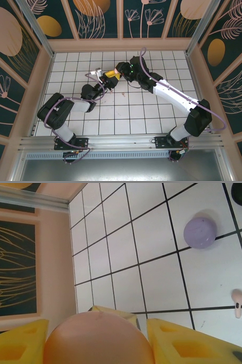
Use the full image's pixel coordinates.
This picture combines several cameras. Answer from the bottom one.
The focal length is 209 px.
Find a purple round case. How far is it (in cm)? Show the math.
Location: (200, 232)
Edge pixels: (200, 217), (200, 248)
Size in pixels = 248 - 217 = 31 px
True size ~ 4.8 cm
Depth = focal length * true size / size in pixels = 209 * 4.8 / 31 = 32.4 cm
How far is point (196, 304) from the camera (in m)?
0.331
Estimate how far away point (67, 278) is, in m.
0.746
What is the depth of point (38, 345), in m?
0.075
